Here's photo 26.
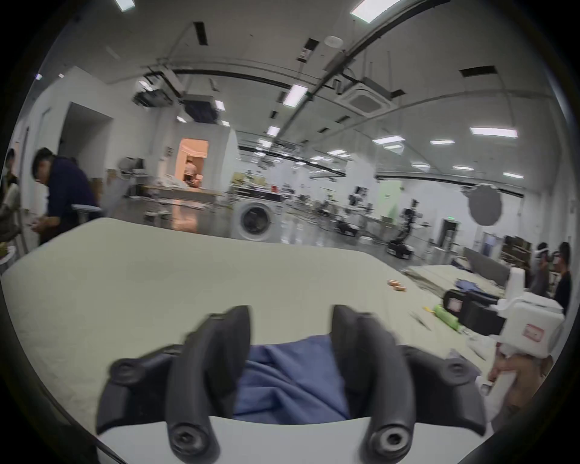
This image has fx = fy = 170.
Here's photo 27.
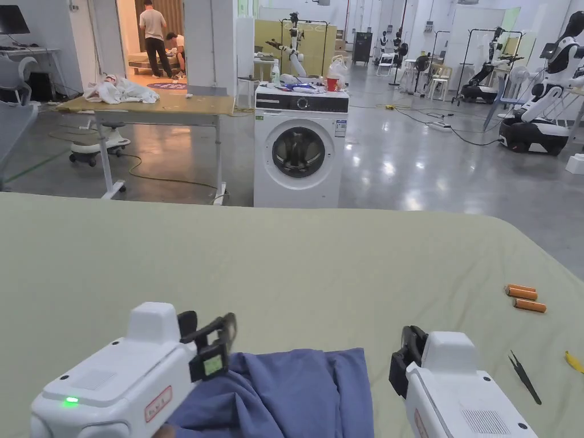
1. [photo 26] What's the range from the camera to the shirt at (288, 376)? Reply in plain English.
Estimated at 0.26 m.
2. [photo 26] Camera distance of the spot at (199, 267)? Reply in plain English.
It's about 0.58 m away.
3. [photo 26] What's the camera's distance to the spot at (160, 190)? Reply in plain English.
1.59 m, roughly.
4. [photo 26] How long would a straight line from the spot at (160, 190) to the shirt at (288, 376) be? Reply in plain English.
roughly 2.15 m
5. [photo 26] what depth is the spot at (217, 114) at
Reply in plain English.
Roughly 5.17 m.
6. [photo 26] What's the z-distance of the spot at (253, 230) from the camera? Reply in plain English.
2.23 m or so.
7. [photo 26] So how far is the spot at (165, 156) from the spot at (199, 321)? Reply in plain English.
The distance is about 7.12 m.
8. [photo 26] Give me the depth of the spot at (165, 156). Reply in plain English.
It's roughly 4.91 m from the lens.
